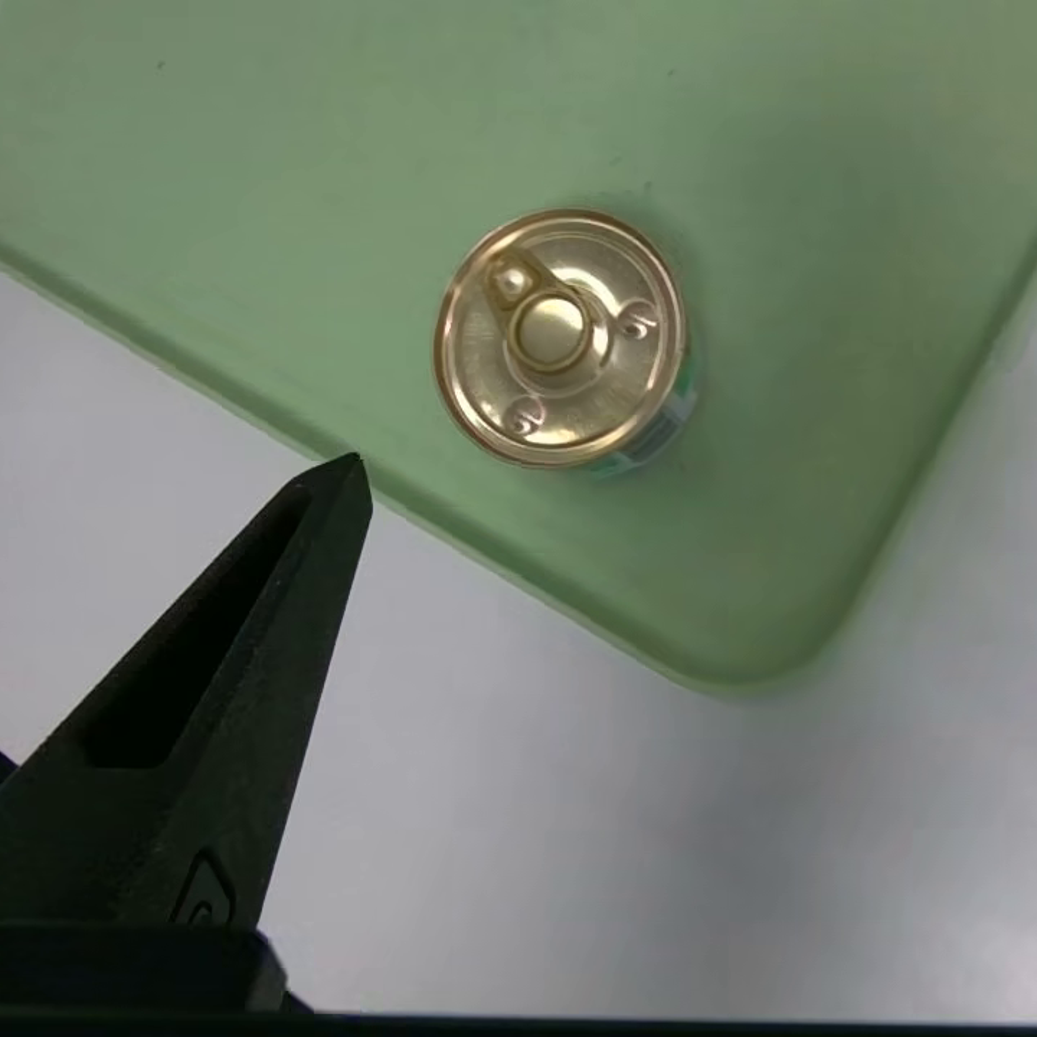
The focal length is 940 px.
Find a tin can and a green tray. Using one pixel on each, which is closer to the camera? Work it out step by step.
Tin can: pixel (562, 369), depth: about 23.1 cm
Green tray: pixel (236, 167), depth: about 30.3 cm
Comparison: 23.1 < 30.3
Closer to the camera: tin can
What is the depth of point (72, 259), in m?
0.318
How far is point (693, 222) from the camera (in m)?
0.262
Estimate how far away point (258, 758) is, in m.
0.084
